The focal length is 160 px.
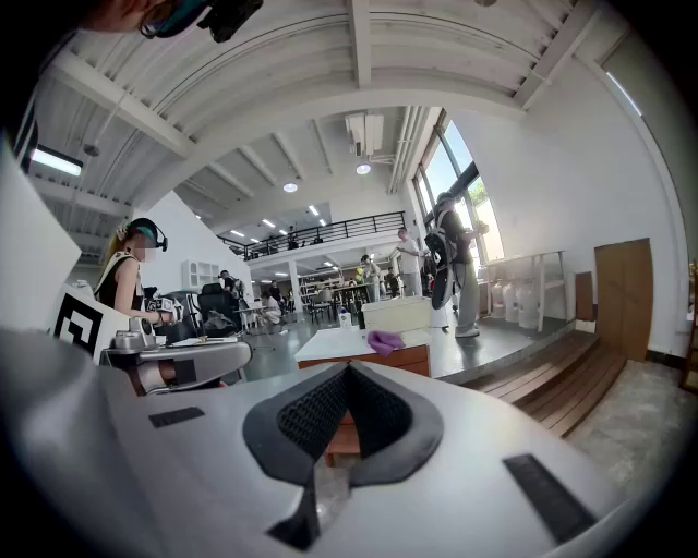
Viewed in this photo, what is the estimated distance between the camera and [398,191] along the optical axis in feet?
21.219

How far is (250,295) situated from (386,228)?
19.269ft

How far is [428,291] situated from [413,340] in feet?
16.833

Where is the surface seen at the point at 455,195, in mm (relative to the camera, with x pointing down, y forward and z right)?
(-2023, 3255, 2493)

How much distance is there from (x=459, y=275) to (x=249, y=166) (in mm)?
7718

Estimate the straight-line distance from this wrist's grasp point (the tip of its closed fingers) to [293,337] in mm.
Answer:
3099

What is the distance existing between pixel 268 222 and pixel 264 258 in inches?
73.34

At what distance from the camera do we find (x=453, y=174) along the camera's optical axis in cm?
318.1

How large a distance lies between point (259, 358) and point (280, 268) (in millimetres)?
5786

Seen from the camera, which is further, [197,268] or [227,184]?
[227,184]

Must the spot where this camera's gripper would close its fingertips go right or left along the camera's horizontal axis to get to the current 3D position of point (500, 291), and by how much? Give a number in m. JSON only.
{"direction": "right", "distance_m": 1.955}

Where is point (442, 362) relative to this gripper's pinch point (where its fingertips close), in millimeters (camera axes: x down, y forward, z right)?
(629, 1087, 780)

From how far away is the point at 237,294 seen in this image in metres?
3.261

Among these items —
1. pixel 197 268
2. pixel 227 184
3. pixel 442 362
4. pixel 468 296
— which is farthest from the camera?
pixel 227 184

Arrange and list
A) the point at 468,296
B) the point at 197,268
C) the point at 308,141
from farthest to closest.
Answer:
the point at 308,141
the point at 197,268
the point at 468,296

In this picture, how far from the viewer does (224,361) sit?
12.1 centimetres

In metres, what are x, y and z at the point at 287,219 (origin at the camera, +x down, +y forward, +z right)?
(-2.899, 7.231, -2.944)

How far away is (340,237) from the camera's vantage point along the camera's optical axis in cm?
691.1

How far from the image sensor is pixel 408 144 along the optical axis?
3975 mm

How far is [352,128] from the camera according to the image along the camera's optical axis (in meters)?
3.634

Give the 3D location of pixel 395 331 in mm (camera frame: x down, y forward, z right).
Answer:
(250, 774, 223)

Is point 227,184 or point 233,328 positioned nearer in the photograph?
point 233,328

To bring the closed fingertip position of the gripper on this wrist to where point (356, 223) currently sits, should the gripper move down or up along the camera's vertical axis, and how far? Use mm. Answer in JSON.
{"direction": "up", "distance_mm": 2465}

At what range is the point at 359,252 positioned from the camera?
282.08 inches

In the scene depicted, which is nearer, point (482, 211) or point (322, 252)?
point (482, 211)

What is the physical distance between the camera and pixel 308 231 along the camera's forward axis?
7.272 m

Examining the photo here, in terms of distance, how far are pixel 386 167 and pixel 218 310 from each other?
24.907 ft
